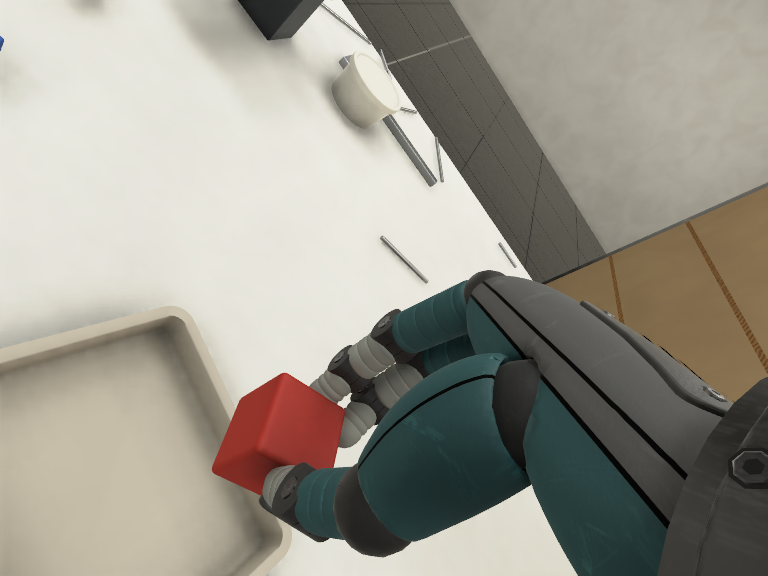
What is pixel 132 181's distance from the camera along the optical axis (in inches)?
13.03

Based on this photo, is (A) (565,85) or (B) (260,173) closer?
(B) (260,173)

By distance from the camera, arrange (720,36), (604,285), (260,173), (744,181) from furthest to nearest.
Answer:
1. (744,181)
2. (720,36)
3. (604,285)
4. (260,173)

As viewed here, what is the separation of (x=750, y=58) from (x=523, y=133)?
8.229ft

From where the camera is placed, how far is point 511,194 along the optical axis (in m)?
4.113

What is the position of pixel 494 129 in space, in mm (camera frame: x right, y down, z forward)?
(1142, -1637, 4666)

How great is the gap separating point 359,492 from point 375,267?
1.441 feet

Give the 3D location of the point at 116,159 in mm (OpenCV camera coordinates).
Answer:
(-195, -94, 329)

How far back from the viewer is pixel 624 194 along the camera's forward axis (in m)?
6.206

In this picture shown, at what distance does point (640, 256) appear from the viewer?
2618 millimetres

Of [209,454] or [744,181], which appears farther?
[744,181]

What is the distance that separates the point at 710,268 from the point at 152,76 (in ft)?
8.175

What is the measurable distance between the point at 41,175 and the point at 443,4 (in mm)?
6114

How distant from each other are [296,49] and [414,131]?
10.30 inches

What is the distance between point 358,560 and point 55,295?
0.276 m

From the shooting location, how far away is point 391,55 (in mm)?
3239

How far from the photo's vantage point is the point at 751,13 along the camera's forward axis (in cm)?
488.1

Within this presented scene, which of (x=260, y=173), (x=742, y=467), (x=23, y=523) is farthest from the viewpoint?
(x=260, y=173)

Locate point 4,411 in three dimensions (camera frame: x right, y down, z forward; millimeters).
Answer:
(-186, 61, 221)

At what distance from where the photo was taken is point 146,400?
273 mm

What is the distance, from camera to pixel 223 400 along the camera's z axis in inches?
11.12

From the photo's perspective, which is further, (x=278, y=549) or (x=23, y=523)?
(x=278, y=549)

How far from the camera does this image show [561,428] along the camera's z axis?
0.064 metres
